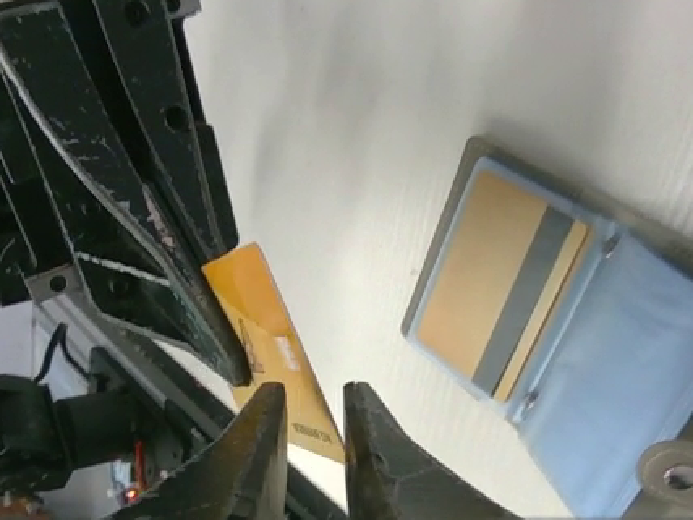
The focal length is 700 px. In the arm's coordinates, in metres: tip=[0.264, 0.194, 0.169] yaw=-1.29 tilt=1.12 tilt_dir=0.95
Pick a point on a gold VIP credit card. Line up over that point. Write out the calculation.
Gold VIP credit card: pixel (517, 240)
Where the gripper would land: (643, 338)
Gap right in the image ≈ -0.058 m
Gap up in the image ≈ 0.033 m
Image right, in the arm's axes = (cos(yaw), sin(yaw)) = (cos(-1.29), sin(-1.29)) = (0.277, -0.961)
Image up, in the arm's axes = (-sin(yaw), cos(yaw)) = (0.961, 0.277)
Move = gap right * image right + gap up * image up = -0.058 * (0.277, -0.961) + 0.033 * (0.961, 0.277) = (0.016, 0.065) m
New position = tip + move = (0.264, 0.194) + (0.016, 0.065) = (0.280, 0.259) m
Distance to move = sqrt(0.016^2 + 0.065^2) = 0.067 m
Lined up before the move (within 0.02 m)? 0.067 >= 0.02, so no
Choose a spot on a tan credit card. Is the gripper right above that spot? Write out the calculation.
Tan credit card: pixel (240, 272)
Where the gripper would land: (643, 338)
Gap right in the image ≈ -0.033 m
Gap up in the image ≈ 0.025 m
Image right, in the arm's axes = (cos(yaw), sin(yaw)) = (cos(-1.29), sin(-1.29)) = (0.277, -0.961)
Image up, in the arm's axes = (-sin(yaw), cos(yaw)) = (0.961, 0.277)
Move = gap right * image right + gap up * image up = -0.033 * (0.277, -0.961) + 0.025 * (0.961, 0.277) = (0.015, 0.039) m
New position = tip + move = (0.264, 0.194) + (0.015, 0.039) = (0.279, 0.233) m
Distance to move = sqrt(0.015^2 + 0.039^2) = 0.042 m
Lined up (within 0.02 m)? 0.042 >= 0.02, so no
